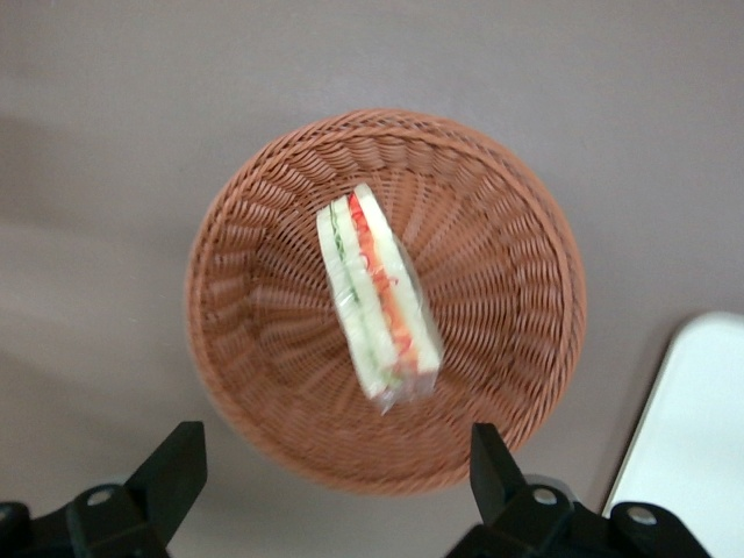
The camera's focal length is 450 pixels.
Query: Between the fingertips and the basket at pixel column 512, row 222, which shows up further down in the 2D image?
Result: the fingertips
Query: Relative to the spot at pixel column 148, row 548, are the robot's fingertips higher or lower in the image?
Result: higher
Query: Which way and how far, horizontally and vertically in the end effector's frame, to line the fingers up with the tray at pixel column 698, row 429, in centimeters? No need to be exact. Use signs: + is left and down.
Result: [-30, 11]
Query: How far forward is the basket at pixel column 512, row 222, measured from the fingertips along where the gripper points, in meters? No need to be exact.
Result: 0.18
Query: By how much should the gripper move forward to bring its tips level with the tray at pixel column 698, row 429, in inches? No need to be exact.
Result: 8
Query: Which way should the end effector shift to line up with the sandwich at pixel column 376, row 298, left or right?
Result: right
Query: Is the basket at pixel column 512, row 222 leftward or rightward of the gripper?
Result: right
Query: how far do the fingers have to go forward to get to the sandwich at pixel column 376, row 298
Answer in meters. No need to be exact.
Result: 0.12
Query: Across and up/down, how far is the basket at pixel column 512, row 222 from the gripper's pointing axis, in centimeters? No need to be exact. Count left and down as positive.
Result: [-11, -7]
